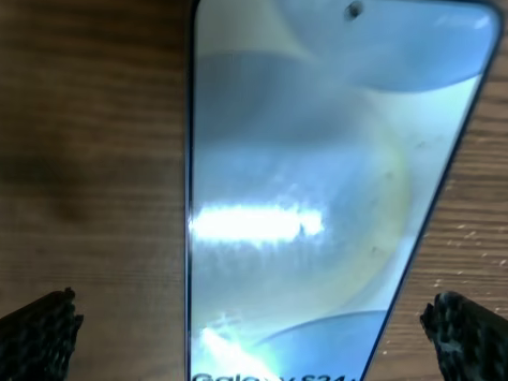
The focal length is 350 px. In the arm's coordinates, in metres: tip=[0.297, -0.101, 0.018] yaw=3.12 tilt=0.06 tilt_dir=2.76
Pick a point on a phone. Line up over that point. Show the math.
Phone: at (338, 76)
Going straight down, the gripper lands at: (235, 256)
Offset right in the image ≈ 0.027 m
Offset up in the image ≈ 0.059 m
Image right, in the arm's axes = (cos(yaw), sin(yaw)) = (cos(3.12), sin(3.12)) = (-1.000, 0.022)
Image up, in the arm's axes = (-sin(yaw), cos(yaw)) = (-0.022, -1.000)
Move = offset right × image right + offset up × image up = 0.027 × (-1.000, 0.022) + 0.059 × (-0.022, -1.000) = (-0.028, -0.058) m
New position = tip + move = (0.297, -0.101) + (-0.028, -0.058) = (0.269, -0.159) m
Length of the move = √((-0.028)² + (-0.058)²) = 0.064 m
Lined up before moving (within 0.02 m)? 0.064 ≥ 0.02, so no
